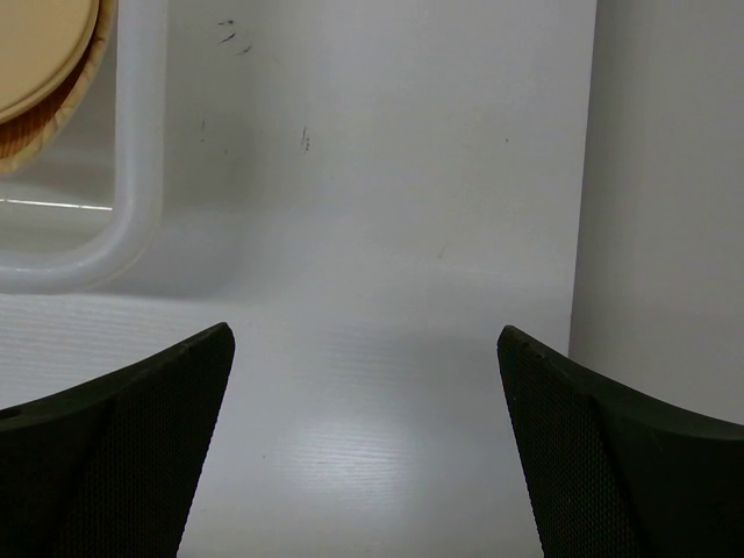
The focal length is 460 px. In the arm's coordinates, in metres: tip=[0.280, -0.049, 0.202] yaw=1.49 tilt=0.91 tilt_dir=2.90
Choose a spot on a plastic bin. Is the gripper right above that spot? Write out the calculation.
Plastic bin: at (73, 231)
Where the gripper would land: (321, 307)
Offset right in the image ≈ -0.166 m
Offset up in the image ≈ 0.051 m
Image right, in the arm's axes = (cos(yaw), sin(yaw)) = (cos(1.49), sin(1.49)) = (0.081, 0.997)
Image up, in the arm's axes = (-sin(yaw), cos(yaw)) = (-0.997, 0.081)
Move = offset right × image right + offset up × image up = -0.166 × (0.081, 0.997) + 0.051 × (-0.997, 0.081) = (-0.064, -0.161) m
New position = tip + move = (0.280, -0.049) + (-0.064, -0.161) = (0.216, -0.210) m
Distance to move = √((-0.064)² + (-0.161)²) = 0.173 m
Lined up (within 0.02 m)? 0.173 ≥ 0.02, so no
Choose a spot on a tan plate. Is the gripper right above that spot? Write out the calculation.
Tan plate: at (31, 130)
Where the gripper would land: (321, 307)
Offset right in the image ≈ -0.166 m
Offset up in the image ≈ 0.101 m
Image right, in the arm's axes = (cos(yaw), sin(yaw)) = (cos(1.49), sin(1.49)) = (0.081, 0.997)
Image up, in the arm's axes = (-sin(yaw), cos(yaw)) = (-0.997, 0.081)
Move = offset right × image right + offset up × image up = -0.166 × (0.081, 0.997) + 0.101 × (-0.997, 0.081) = (-0.114, -0.157) m
New position = tip + move = (0.280, -0.049) + (-0.114, -0.157) = (0.166, -0.206) m
Distance to move = √((-0.114)² + (-0.157)²) = 0.194 m
Lined up (within 0.02 m)? 0.194 ≥ 0.02, so no
